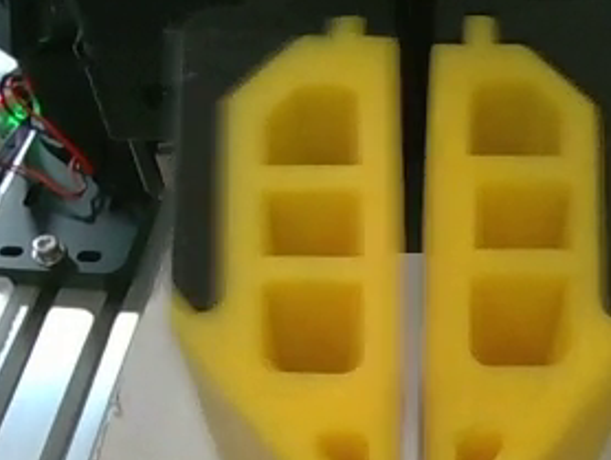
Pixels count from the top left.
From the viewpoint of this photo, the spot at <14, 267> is 15.0 inches away.
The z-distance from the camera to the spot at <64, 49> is 14.0 inches.
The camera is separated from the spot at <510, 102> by 4.2 inches.
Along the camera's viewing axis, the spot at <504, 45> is 4.2 inches out.
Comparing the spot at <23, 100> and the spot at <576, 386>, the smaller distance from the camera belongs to the spot at <576, 386>.
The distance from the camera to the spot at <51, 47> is 13.9 inches.
